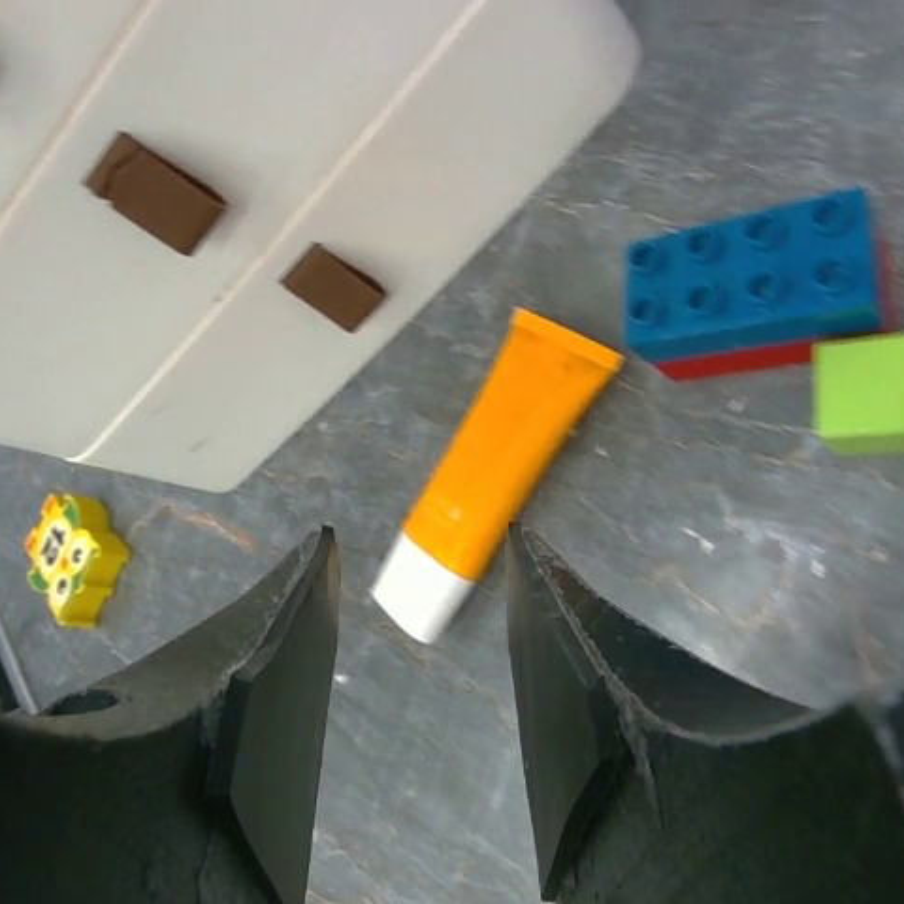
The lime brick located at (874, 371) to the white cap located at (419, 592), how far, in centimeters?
15.5 cm
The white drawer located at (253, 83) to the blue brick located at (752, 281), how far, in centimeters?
14.9 cm
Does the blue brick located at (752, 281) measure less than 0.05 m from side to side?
yep
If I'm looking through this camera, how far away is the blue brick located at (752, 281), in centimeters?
20.9 cm
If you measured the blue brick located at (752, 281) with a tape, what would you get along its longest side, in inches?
2.5 in
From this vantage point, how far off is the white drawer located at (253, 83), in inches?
9.2 in
